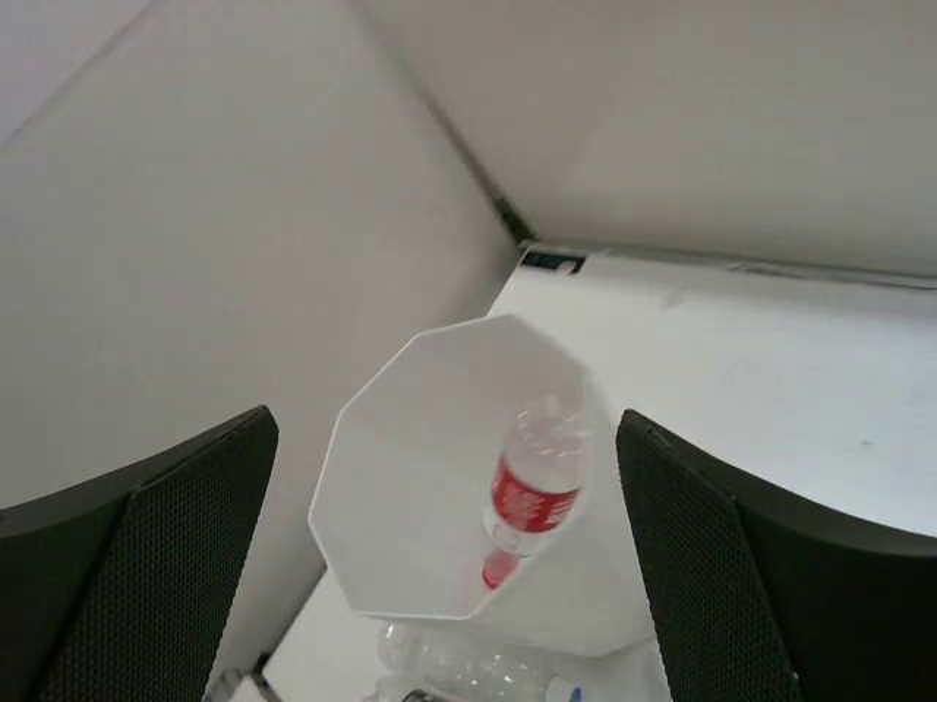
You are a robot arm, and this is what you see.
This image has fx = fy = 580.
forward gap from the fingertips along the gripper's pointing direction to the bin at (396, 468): 0.15m
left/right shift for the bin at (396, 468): left 0.05m
